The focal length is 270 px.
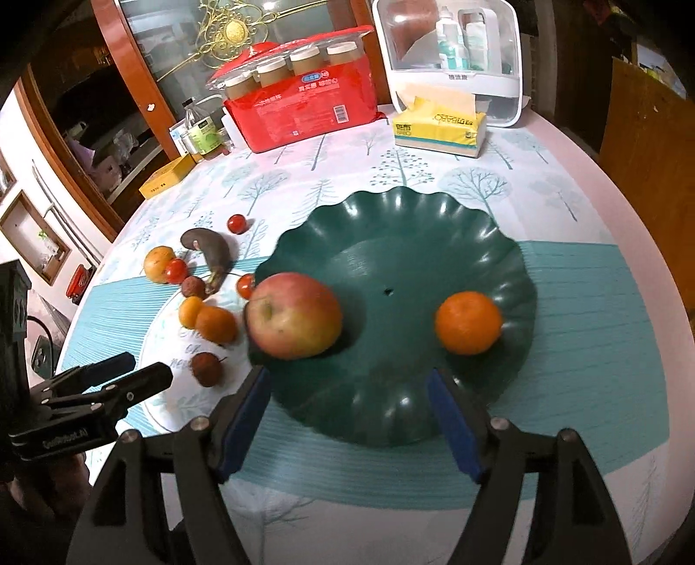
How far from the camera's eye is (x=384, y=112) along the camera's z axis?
1.594 feet

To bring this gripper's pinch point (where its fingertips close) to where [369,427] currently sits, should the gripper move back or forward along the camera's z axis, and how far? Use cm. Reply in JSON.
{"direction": "forward", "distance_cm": 2.4}

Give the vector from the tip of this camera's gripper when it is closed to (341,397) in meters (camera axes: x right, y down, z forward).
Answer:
(-0.006, 0.032, 0.048)

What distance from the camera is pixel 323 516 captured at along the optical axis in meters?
0.14

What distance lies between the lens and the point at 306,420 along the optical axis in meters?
0.16

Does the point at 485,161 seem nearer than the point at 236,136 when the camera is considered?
Yes

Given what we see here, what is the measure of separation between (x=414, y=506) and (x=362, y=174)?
0.38m

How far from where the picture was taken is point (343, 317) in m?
0.22

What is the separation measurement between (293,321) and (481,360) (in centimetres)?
13.1

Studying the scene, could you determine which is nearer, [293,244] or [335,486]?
[335,486]

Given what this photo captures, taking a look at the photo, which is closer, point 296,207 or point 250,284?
point 250,284

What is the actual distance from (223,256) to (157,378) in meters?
0.19

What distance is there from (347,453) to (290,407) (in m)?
0.05

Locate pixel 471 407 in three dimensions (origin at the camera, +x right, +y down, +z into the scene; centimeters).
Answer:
(4.4, 3.8, 8.1)

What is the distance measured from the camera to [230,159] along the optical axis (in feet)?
1.77

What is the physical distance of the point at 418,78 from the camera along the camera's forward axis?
0.32m

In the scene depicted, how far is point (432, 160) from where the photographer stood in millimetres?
334

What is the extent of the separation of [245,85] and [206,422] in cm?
54.6

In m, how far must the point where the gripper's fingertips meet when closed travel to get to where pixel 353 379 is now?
0.06

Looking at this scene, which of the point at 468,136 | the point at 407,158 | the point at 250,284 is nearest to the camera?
the point at 250,284

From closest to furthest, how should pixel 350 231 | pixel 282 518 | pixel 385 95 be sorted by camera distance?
pixel 282 518
pixel 350 231
pixel 385 95

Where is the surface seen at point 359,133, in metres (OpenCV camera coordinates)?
(0.022, -0.319, 0.439)

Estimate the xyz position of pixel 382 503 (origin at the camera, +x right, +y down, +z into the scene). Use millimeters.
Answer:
(23, 138, 139)

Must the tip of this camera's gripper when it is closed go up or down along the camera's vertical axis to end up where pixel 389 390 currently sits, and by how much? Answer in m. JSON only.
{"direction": "down", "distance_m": 0.026}

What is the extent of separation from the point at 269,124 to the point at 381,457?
564 millimetres

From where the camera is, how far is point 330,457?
0.542 ft

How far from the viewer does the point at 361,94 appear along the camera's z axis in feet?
1.31
